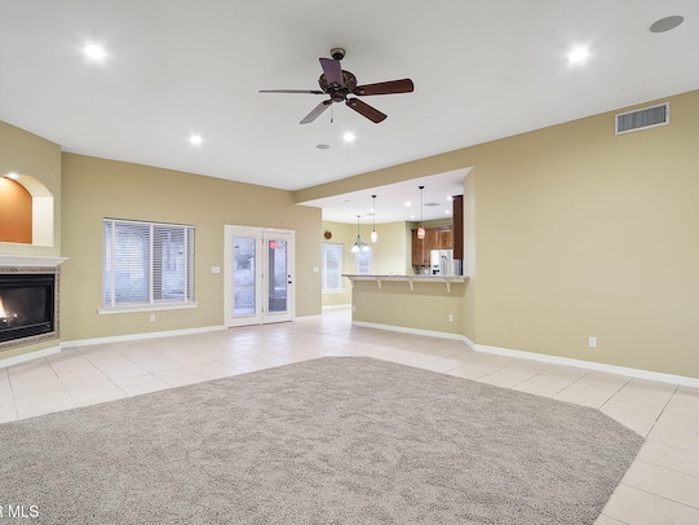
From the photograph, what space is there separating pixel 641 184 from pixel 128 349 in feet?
24.0

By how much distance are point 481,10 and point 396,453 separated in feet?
10.5

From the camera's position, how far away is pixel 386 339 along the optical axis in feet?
21.9

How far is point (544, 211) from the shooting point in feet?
16.0

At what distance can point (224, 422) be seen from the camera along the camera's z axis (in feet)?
10.0

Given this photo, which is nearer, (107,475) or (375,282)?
(107,475)

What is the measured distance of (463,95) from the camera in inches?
158

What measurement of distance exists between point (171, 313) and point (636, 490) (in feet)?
23.6

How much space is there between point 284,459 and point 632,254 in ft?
14.1

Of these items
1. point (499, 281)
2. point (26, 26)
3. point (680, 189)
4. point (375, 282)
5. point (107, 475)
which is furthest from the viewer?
point (375, 282)

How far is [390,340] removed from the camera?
6.54m

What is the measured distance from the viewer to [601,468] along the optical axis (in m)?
2.26

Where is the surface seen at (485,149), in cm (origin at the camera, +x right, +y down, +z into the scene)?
(204, -169, 549)

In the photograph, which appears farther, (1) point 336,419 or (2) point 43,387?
(2) point 43,387

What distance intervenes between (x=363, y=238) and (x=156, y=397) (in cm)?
990

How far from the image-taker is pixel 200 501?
6.60 ft

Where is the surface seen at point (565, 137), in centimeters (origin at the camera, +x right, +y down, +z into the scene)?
(277, -160, 467)

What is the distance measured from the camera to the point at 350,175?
7.60 metres

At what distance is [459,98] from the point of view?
13.4ft

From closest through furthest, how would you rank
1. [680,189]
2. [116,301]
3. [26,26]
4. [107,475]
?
[107,475], [26,26], [680,189], [116,301]

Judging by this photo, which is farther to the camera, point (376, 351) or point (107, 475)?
point (376, 351)

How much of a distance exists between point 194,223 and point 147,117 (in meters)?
3.01

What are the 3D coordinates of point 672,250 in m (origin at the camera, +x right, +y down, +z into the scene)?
(3.50, -0.13, 3.91)
